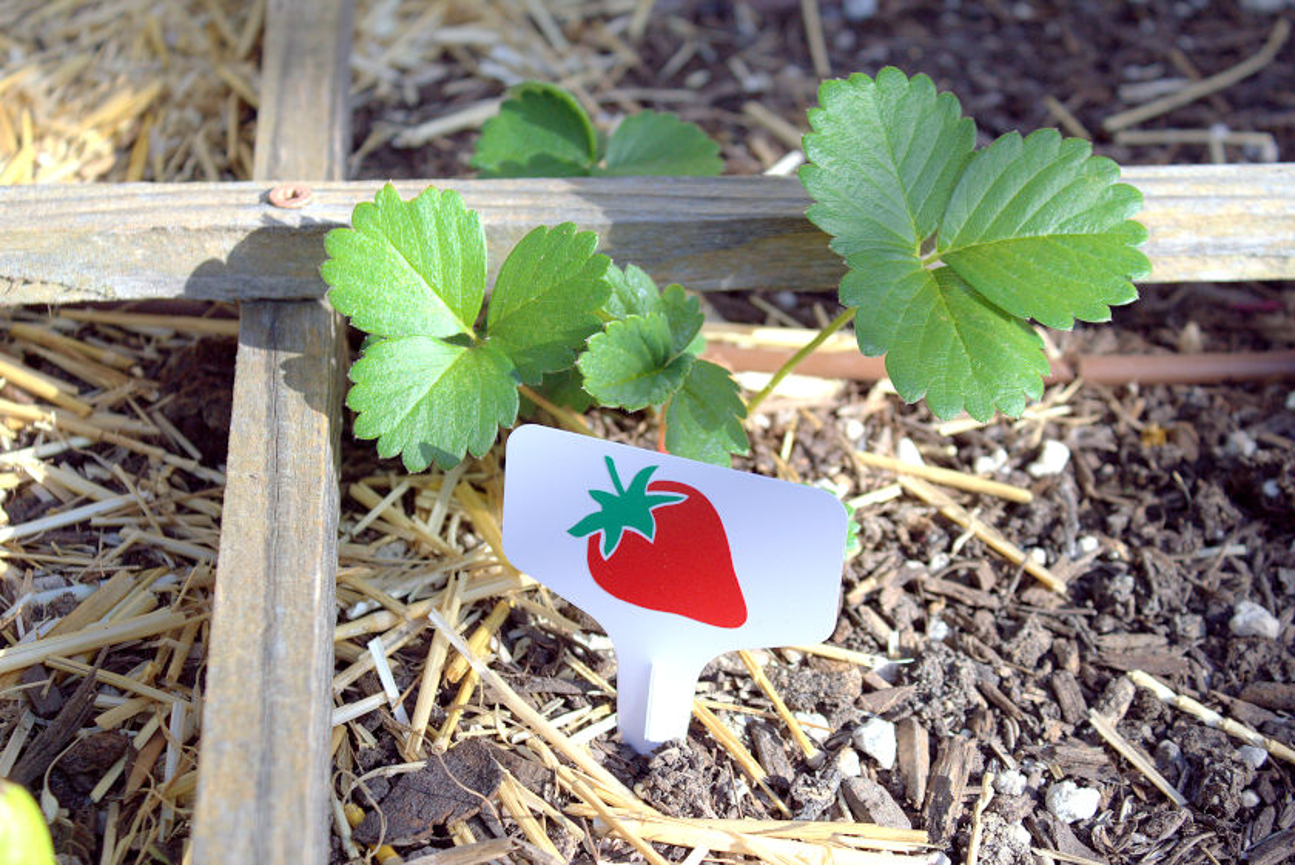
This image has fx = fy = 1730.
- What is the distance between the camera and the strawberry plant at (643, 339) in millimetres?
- 345 millimeters
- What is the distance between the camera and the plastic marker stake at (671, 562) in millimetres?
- 326 millimeters
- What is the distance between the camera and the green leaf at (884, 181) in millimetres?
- 352 millimeters
